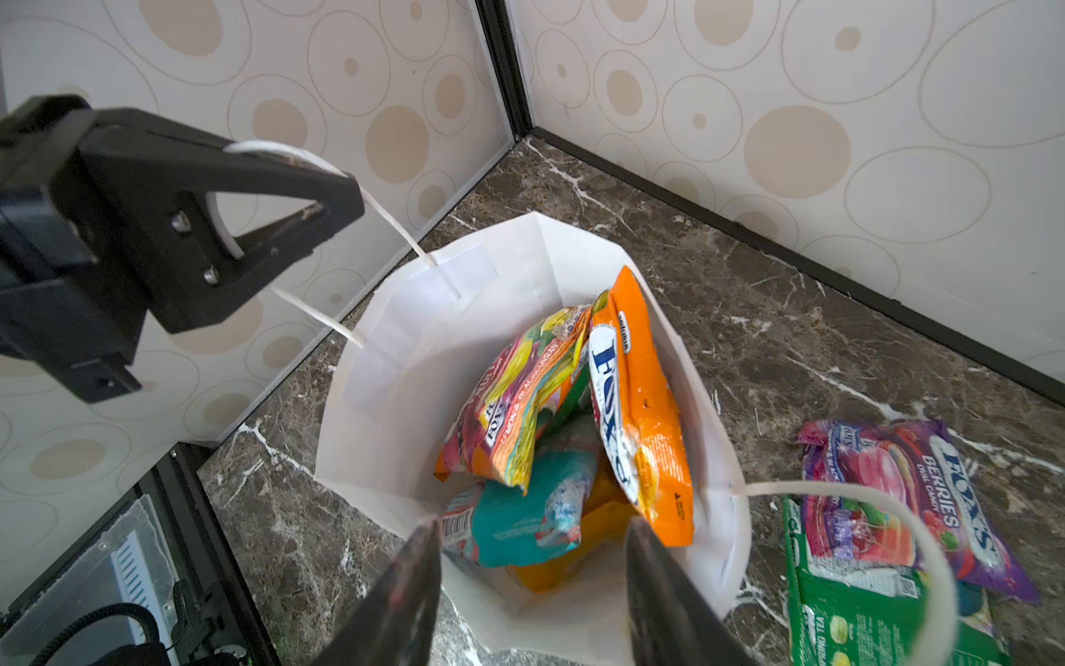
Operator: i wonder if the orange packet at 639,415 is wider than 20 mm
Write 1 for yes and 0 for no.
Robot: 1
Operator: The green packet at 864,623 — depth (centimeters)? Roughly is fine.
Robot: It's roughly 30 cm from the lens.
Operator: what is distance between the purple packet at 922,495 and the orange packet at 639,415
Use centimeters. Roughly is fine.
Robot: Around 31 cm.
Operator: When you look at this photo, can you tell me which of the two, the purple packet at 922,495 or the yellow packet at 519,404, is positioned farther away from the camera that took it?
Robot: The purple packet sits farther back.
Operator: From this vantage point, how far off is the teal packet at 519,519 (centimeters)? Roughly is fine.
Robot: I'd say 21 cm.
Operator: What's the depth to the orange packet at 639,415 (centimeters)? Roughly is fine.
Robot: Close to 19 cm.
